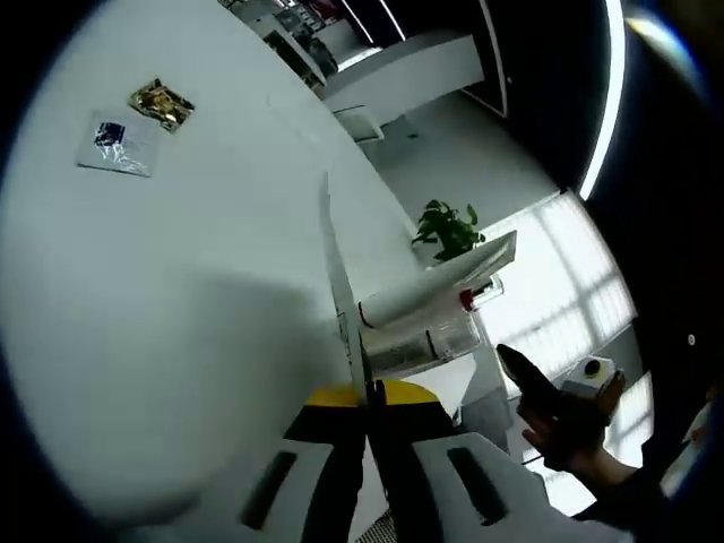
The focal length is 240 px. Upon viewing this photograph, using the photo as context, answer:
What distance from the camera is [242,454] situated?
87mm

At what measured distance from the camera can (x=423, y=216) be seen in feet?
3.62

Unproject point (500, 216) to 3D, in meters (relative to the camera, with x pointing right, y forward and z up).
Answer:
(1.512, 2.372, 0.616)

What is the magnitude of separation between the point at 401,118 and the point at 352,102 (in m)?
1.33

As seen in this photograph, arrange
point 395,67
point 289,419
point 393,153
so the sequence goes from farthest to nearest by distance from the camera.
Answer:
point 393,153
point 395,67
point 289,419

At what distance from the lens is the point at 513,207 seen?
2325 mm

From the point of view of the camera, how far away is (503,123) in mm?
2598

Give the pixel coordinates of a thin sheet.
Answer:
(339, 296)

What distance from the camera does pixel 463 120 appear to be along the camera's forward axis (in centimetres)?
287.4

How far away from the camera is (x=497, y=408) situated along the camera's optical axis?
136.1cm

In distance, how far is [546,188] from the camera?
7.109 ft

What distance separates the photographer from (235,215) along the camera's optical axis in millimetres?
173

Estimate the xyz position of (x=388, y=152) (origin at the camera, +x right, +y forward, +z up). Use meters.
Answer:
(0.312, 3.232, 1.758)

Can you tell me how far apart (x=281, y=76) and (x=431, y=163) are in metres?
2.78

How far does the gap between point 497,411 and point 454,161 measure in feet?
9.38

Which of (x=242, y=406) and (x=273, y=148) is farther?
(x=273, y=148)

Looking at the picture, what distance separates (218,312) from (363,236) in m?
0.36

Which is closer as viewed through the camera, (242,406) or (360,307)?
(242,406)
